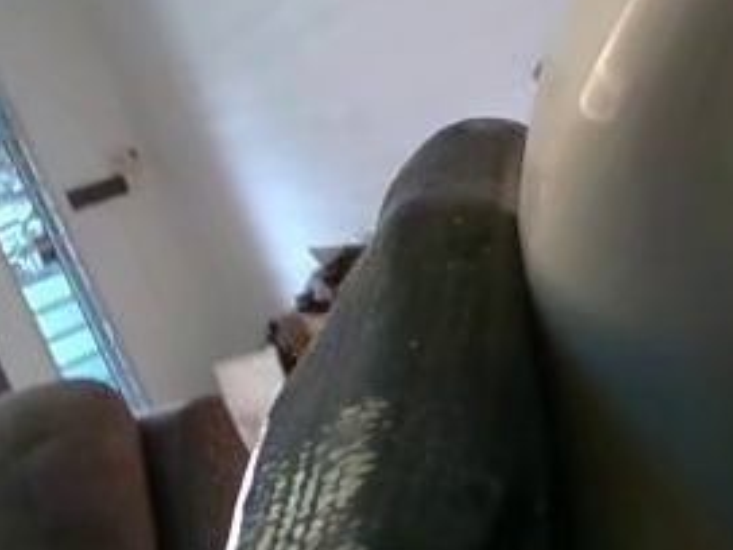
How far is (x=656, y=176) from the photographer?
61 mm

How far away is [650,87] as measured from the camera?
6.1 cm

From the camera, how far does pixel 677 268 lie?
63 millimetres

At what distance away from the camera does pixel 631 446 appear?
0.225ft

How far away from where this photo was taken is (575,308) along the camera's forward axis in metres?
0.067

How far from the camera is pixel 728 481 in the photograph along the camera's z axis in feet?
0.222

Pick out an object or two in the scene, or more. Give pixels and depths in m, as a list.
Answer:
- handle [691, 241]: 0.062 m
